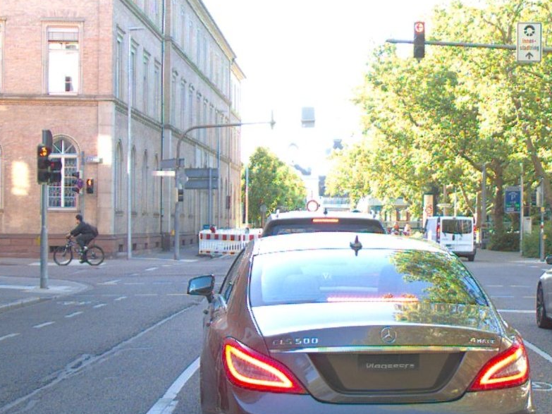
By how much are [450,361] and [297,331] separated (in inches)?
30.5

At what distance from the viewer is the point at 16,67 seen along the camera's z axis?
148 ft

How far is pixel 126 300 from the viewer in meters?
23.4

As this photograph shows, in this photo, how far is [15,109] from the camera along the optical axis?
148ft

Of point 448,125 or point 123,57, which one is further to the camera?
point 448,125

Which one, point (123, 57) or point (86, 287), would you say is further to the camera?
point (123, 57)

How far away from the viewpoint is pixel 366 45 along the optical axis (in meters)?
71.7

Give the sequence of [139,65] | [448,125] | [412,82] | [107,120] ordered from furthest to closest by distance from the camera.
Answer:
[412,82]
[448,125]
[139,65]
[107,120]

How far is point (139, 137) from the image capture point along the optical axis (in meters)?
50.7

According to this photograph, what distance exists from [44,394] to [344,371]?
581 centimetres

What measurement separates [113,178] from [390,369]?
39.9 metres

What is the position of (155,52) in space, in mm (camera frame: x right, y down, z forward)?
(-5709, -7008, 54869)

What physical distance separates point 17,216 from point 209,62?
31.2 m

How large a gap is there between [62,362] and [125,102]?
115 feet

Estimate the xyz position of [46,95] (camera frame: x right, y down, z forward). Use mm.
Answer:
(-8849, -4104, 44937)

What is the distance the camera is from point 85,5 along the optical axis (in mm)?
44923

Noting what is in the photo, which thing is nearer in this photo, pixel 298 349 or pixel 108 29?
pixel 298 349

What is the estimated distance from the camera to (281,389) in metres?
5.65

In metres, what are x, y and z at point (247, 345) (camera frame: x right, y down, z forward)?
(-0.14, 0.66, 5.73)

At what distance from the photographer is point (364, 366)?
18.5ft

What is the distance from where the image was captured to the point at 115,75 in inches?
1778

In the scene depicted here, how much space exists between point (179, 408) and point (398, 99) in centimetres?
6243

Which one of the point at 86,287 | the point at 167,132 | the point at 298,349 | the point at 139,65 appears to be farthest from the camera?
the point at 167,132
